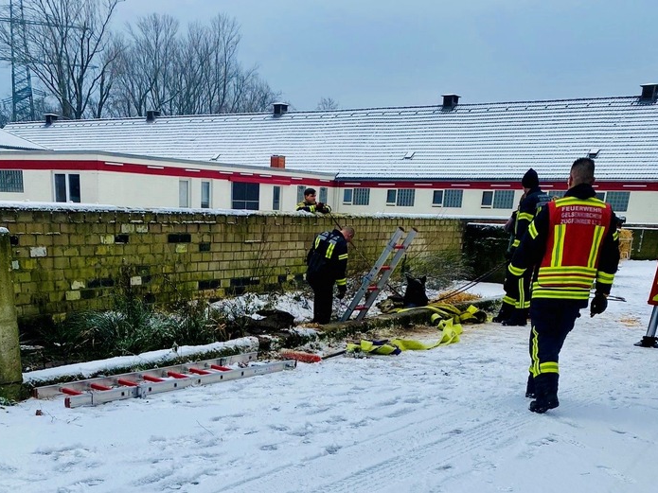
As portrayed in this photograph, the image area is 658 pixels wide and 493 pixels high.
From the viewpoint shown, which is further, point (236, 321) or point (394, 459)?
point (236, 321)

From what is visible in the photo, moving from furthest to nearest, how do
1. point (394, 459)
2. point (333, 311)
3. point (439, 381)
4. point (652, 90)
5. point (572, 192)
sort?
1. point (652, 90)
2. point (333, 311)
3. point (439, 381)
4. point (572, 192)
5. point (394, 459)

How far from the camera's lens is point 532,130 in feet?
74.5

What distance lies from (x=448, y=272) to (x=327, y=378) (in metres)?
6.53

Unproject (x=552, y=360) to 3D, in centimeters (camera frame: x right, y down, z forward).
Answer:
(169, 86, 352)

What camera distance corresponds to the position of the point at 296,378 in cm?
436

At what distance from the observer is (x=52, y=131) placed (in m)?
31.8

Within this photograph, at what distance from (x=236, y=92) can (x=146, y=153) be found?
2112cm

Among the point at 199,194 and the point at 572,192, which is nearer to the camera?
the point at 572,192

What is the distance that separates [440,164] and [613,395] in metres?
19.3

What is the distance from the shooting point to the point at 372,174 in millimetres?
22848

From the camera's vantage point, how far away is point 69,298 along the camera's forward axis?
5018 millimetres

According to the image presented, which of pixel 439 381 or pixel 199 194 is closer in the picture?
pixel 439 381

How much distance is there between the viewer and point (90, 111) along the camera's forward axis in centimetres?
4101

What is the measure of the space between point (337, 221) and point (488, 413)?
5096mm

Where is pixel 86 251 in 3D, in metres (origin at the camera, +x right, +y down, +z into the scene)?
(-2.66, 0.05, 5.14)

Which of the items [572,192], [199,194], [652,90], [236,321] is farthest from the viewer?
[652,90]

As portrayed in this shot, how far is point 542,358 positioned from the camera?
11.7 feet

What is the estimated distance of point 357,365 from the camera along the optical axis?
190 inches

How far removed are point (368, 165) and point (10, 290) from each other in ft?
69.2

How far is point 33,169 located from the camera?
14.8 metres

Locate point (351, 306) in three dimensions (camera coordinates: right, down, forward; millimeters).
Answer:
(304, 796, 6237)

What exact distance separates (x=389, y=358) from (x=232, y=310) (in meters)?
2.01
